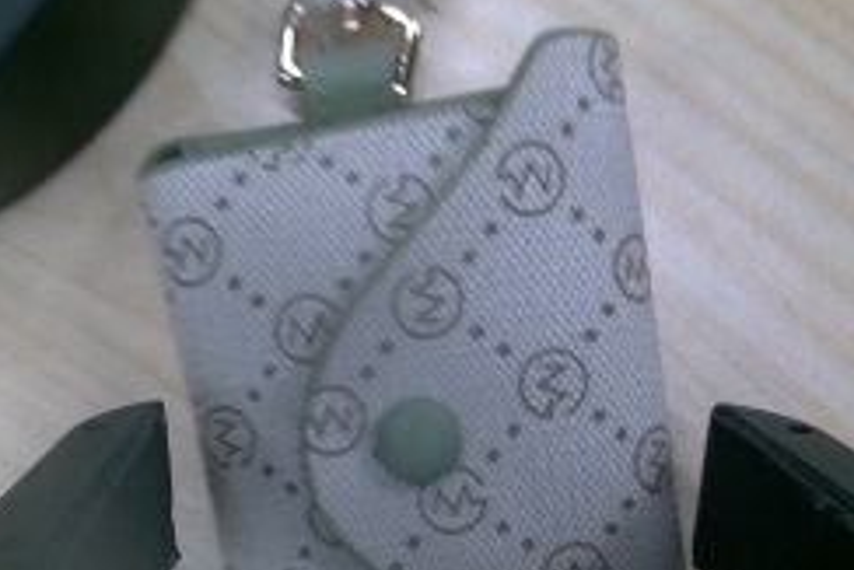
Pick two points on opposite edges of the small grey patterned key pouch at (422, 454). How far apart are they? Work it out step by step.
True size ≈ 5.9 cm
Edges: (211, 485), (662, 421)
Size in pixels = sqrt((662 - 211)^2 + (485 - 421)^2) = 456 px
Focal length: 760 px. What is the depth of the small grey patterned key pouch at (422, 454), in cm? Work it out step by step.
Distance from the camera = focal length * true size / size in pixels = 760 * 5.9 / 456 = 9.8 cm
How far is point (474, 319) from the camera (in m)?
0.090
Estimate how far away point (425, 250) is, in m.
0.087
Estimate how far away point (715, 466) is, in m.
0.089
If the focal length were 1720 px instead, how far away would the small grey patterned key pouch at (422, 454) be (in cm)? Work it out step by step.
Distance from the camera = focal length * true size / size in pixels = 1720 * 5.9 / 456 = 22.3 cm
